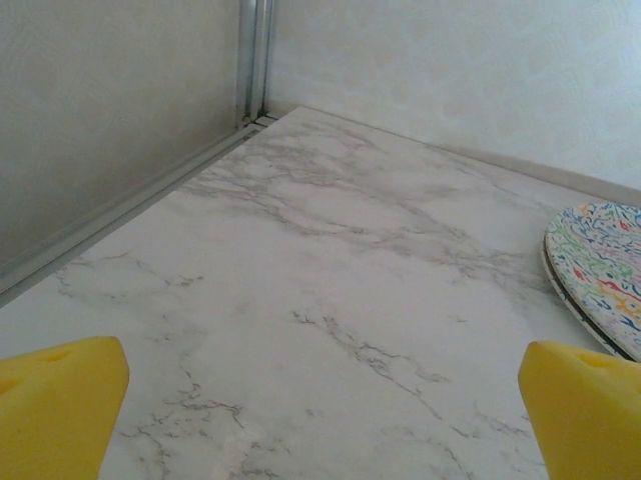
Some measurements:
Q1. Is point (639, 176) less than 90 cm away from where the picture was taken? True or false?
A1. true

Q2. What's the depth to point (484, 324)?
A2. about 25.9 cm

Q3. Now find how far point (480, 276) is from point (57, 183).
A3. about 33.8 cm

